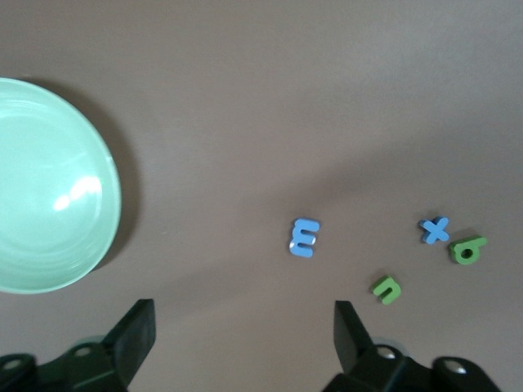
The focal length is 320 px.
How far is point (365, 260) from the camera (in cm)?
32.2
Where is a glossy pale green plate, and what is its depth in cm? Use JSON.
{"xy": [60, 199], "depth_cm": 30.8}
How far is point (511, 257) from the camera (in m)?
0.320
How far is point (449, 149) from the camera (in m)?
0.299
